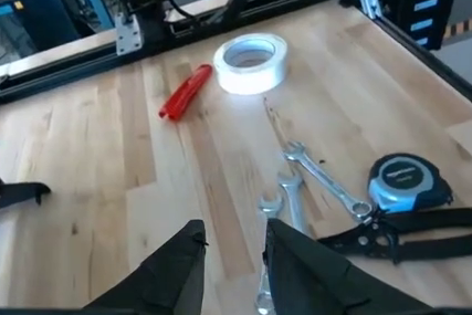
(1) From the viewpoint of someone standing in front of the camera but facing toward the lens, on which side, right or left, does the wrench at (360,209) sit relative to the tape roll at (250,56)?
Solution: Left.
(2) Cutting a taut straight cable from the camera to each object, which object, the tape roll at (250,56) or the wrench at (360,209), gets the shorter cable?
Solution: The wrench.
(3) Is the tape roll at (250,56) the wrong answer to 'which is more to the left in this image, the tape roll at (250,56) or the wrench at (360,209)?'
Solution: No.
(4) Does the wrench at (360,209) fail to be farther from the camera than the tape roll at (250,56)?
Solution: Yes.
